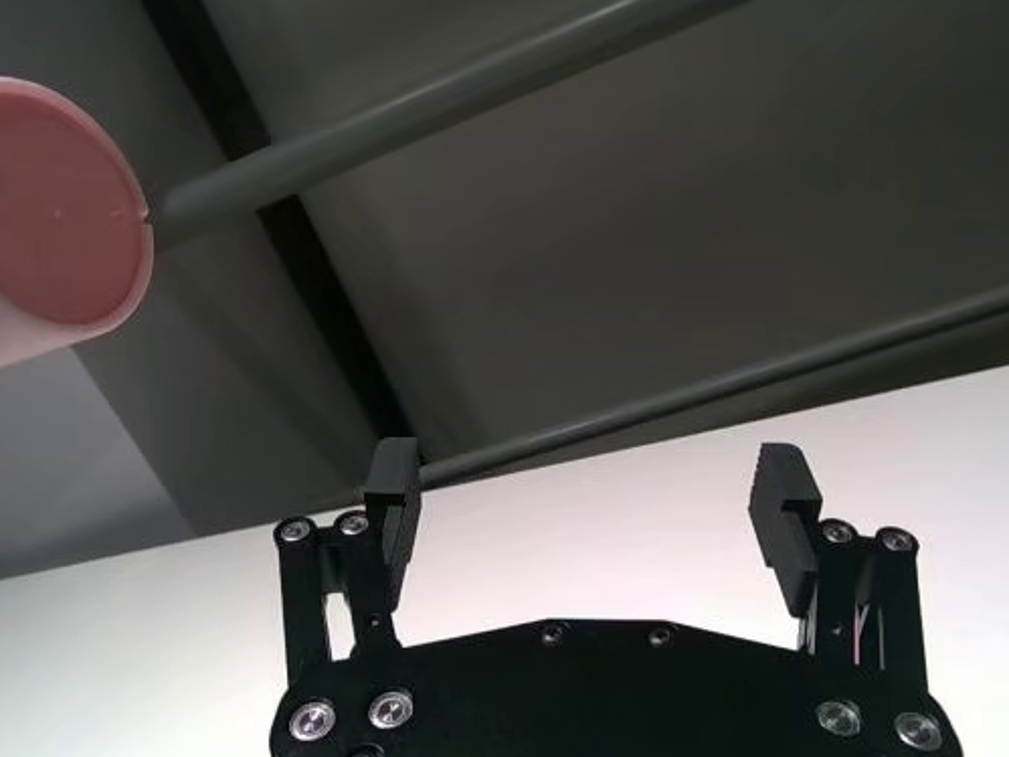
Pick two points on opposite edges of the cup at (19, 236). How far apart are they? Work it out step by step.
Physical span ~ 5.6 cm
Opposite edges: (19, 79), (19, 361)
Apparent span = 361 - 79 = 282 px
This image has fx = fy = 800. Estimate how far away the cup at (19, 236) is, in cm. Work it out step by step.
Depth = focal length * physical span / apparent span = 800 * 5.6 / 282 = 15.9 cm
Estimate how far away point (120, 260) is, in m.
0.177
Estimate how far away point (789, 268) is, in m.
0.925
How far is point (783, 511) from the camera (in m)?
0.157
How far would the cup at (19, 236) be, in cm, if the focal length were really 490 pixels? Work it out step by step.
Depth = focal length * physical span / apparent span = 490 * 5.6 / 282 = 9.7 cm
